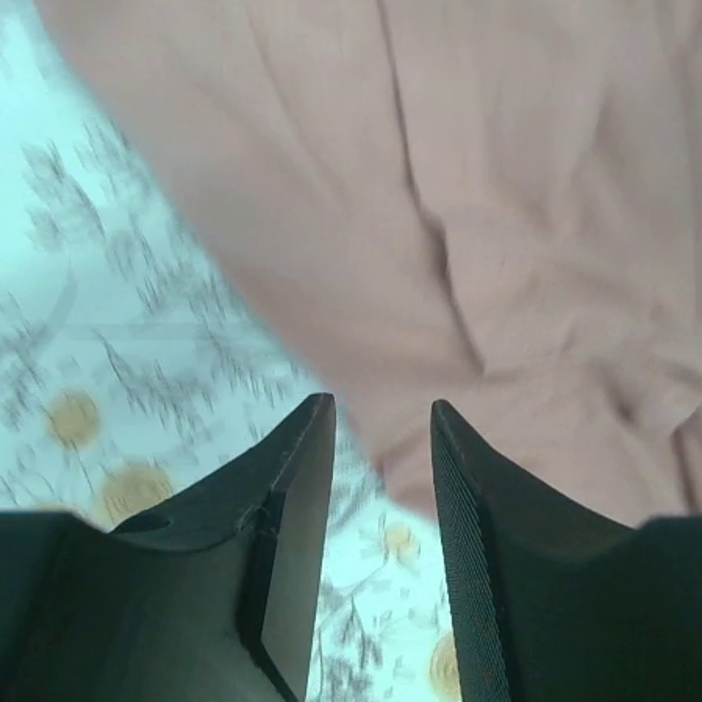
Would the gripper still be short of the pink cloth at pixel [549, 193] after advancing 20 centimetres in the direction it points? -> No.
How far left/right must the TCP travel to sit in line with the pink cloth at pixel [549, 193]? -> 2.5 inches to the right.
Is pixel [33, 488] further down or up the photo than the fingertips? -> Down.
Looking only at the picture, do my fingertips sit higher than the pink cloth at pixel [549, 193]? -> No.
